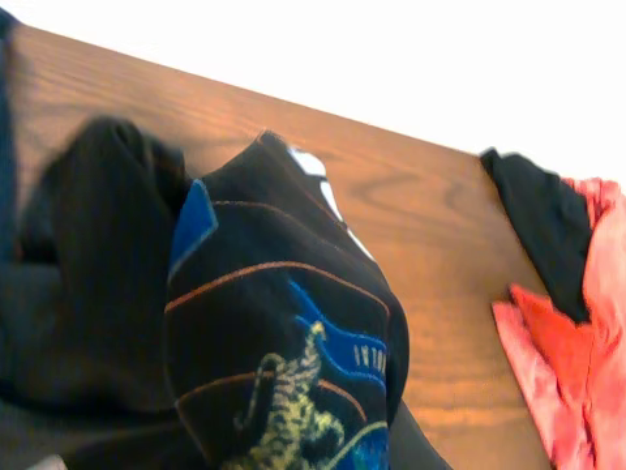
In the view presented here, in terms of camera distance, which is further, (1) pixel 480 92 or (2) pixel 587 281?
(2) pixel 587 281

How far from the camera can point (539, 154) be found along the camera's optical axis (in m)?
0.607

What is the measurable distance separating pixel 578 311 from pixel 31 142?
2.001ft

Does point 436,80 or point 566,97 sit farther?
point 566,97

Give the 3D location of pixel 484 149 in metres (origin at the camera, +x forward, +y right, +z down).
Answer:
(0.586, 0.242, -0.120)

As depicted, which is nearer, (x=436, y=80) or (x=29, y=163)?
(x=29, y=163)

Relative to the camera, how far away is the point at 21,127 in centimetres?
32.7

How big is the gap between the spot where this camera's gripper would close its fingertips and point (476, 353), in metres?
0.397

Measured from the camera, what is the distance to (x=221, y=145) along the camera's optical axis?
1.318 ft

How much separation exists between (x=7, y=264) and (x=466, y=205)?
0.472 metres

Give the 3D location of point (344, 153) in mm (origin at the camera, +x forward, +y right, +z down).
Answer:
(472, 36, -91)

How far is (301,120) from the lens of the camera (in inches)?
18.25

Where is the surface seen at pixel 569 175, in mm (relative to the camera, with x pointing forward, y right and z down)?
(668, 416, -96)

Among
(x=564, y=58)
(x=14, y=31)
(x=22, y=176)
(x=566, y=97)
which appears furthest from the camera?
(x=566, y=97)

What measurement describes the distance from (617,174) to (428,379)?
538mm

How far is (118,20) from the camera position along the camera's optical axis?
37.0 centimetres

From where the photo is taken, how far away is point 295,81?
44.8cm

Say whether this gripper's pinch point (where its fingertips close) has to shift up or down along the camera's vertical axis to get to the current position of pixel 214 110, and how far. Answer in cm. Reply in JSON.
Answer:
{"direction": "up", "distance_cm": 15.5}

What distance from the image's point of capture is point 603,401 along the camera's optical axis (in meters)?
0.467

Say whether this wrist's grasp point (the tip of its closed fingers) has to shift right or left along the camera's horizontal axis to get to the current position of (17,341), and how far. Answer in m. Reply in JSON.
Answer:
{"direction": "left", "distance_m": 0.157}

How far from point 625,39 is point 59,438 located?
0.582 meters

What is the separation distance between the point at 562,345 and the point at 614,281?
0.472 ft

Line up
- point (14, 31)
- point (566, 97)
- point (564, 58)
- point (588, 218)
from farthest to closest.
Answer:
point (588, 218) > point (566, 97) > point (564, 58) > point (14, 31)

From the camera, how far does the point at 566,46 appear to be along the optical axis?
16.86 inches

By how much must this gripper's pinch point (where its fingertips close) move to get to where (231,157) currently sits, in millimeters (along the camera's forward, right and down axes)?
(307, -79, -107)

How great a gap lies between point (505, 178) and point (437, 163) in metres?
0.111

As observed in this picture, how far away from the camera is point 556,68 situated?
0.456 meters
